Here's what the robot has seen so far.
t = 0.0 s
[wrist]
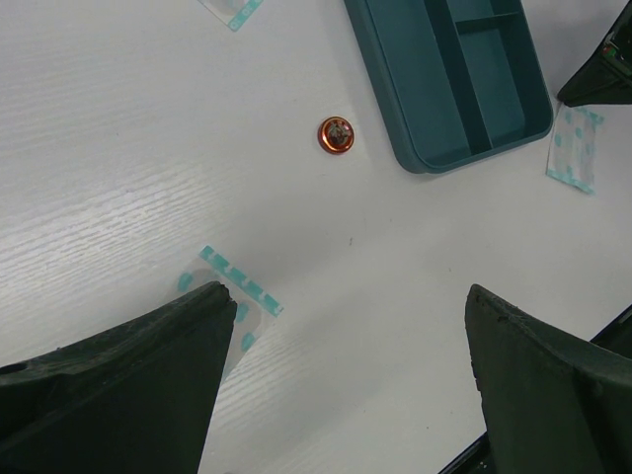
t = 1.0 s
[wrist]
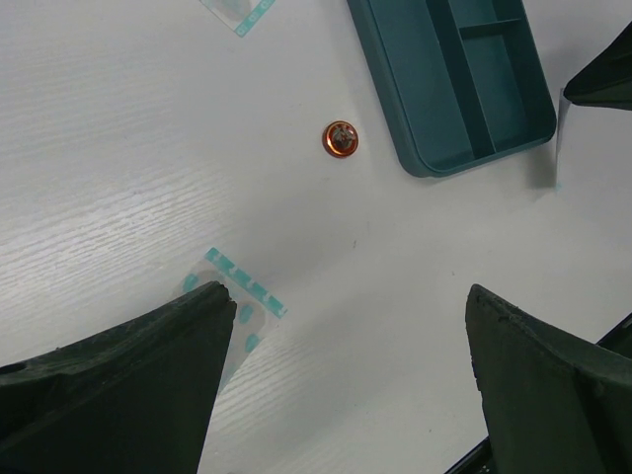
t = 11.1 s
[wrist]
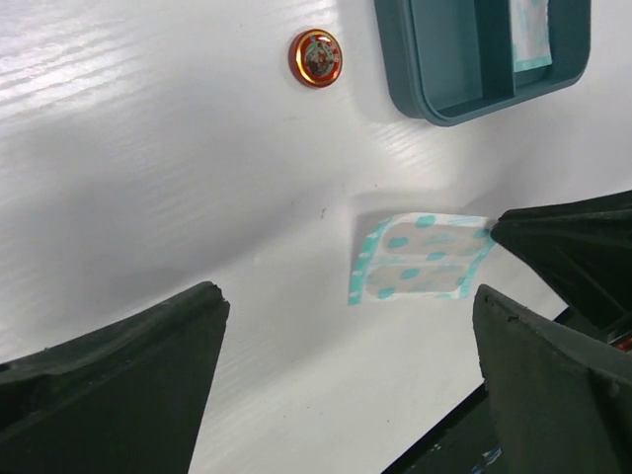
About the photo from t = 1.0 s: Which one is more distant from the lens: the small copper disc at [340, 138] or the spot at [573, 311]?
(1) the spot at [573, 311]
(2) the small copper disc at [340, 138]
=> (1)
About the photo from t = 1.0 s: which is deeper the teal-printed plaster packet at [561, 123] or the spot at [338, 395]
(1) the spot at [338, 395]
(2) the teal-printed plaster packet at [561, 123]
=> (2)
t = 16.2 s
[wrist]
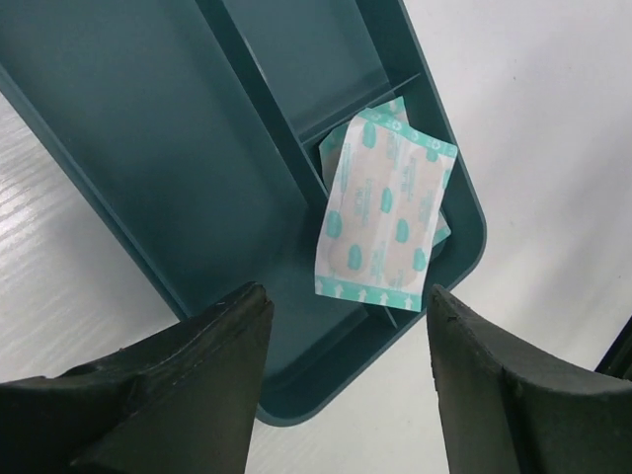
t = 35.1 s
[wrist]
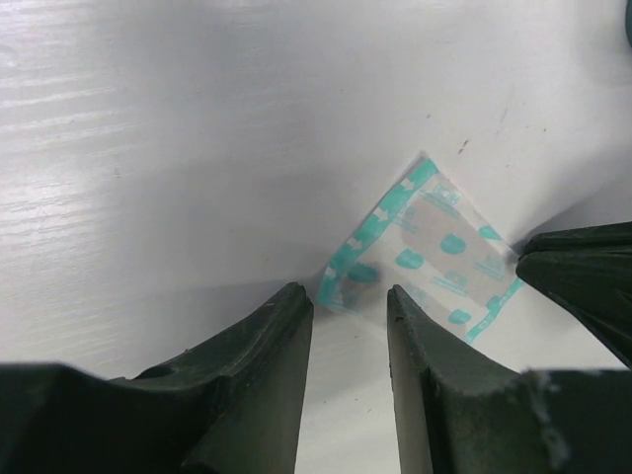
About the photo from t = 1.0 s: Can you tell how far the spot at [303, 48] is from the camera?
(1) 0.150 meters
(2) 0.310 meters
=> (2)
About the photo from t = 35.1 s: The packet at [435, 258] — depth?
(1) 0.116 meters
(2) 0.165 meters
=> (2)
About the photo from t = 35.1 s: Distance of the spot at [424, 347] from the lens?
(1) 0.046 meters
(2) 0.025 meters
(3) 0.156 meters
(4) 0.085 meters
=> (4)
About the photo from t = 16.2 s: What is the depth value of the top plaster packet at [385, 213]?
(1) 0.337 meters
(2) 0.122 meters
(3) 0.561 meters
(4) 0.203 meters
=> (4)
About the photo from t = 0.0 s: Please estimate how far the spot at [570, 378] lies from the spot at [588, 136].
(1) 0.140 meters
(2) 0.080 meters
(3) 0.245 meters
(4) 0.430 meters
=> (4)
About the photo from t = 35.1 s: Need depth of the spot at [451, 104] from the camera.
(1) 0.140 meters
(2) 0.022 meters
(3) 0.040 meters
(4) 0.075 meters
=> (1)
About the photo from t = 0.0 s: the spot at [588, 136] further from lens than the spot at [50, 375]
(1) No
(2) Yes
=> (2)
